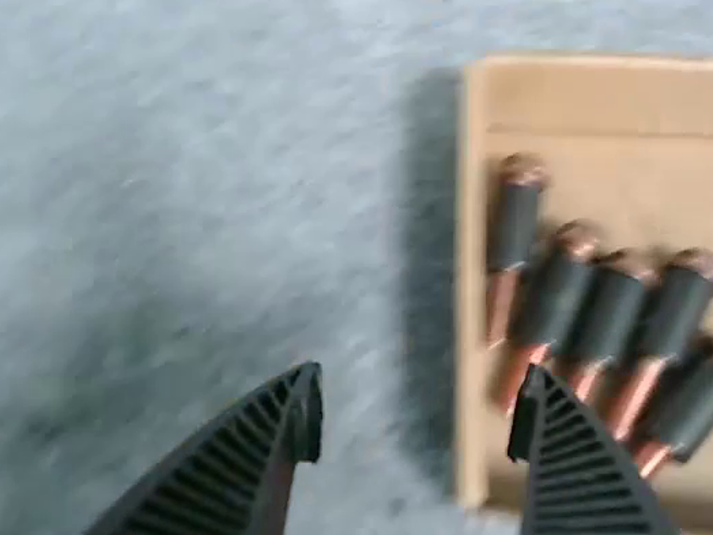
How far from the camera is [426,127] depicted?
259 millimetres

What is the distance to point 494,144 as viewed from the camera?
9.89 inches

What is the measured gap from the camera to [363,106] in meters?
0.265

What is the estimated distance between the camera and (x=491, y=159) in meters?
0.249

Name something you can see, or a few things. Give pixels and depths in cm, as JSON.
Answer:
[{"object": "dark sleeve", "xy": [516, 219], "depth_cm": 22.1}, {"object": "copper-coloured bolt", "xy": [524, 168], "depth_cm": 22.7}]

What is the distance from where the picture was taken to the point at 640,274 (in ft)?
0.689

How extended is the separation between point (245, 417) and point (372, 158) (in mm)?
165

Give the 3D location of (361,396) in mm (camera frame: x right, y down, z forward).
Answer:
(2, 46, 220)

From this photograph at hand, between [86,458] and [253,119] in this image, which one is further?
[253,119]

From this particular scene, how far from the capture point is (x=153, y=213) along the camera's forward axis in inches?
9.97

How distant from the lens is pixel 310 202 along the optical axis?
0.250 metres

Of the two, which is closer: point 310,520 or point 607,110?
point 310,520

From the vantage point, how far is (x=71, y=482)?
0.711 ft

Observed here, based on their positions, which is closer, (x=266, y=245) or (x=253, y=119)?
(x=266, y=245)

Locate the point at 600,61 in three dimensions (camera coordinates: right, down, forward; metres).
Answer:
(0.086, -0.073, 0.215)

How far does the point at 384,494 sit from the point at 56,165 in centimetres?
19.1

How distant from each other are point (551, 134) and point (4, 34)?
256 millimetres

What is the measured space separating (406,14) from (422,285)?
0.132 meters
